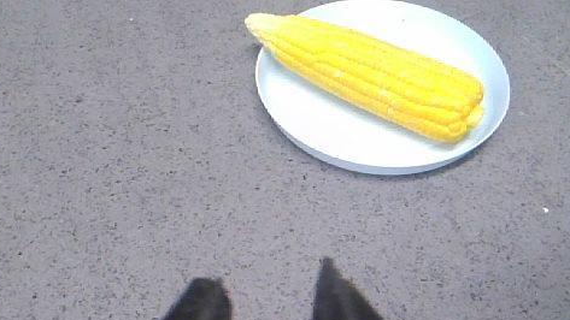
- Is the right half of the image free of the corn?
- No.
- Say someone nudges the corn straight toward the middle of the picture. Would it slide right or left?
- Left.
